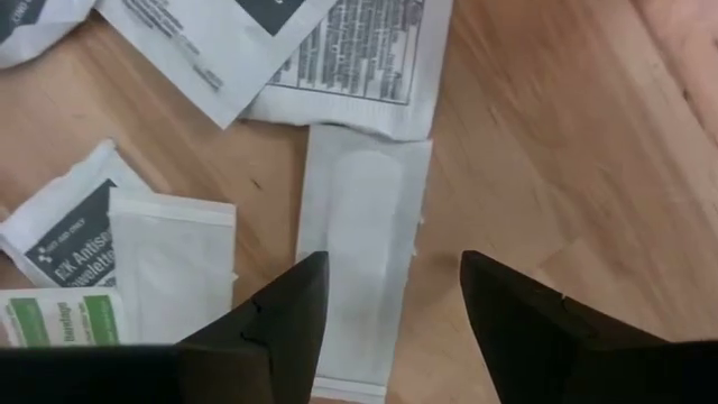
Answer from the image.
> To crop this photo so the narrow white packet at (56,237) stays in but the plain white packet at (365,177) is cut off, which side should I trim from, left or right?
right
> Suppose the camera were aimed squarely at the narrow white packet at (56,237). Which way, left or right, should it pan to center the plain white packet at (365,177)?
right
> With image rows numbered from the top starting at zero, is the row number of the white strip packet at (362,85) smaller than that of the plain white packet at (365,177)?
yes
